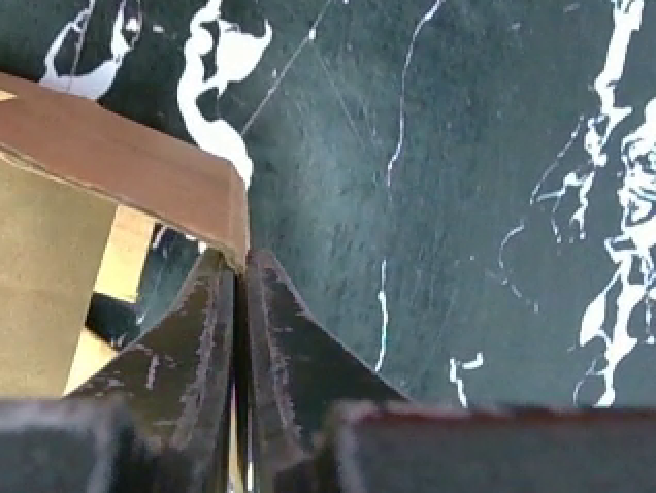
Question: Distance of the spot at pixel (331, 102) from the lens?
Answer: The spot at pixel (331, 102) sits about 0.23m away.

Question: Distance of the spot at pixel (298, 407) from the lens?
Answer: The spot at pixel (298, 407) sits about 0.08m away.

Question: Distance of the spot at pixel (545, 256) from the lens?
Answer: The spot at pixel (545, 256) sits about 0.26m away.

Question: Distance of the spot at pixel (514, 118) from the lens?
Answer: The spot at pixel (514, 118) sits about 0.25m away.

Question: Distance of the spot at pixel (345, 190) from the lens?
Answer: The spot at pixel (345, 190) sits about 0.24m away.

